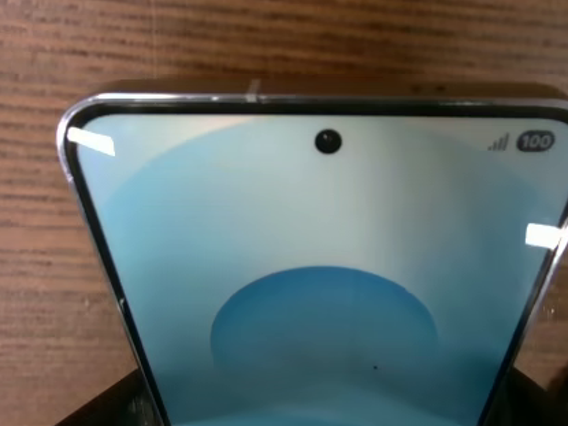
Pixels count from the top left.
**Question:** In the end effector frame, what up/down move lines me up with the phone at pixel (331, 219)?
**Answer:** Just 4.5 centimeters up.

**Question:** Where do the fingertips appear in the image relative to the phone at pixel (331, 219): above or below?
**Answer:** In the image, the fingertips are below the phone at pixel (331, 219).

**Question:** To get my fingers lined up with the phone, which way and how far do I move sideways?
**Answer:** 0.3 centimeters to the right, more or less.

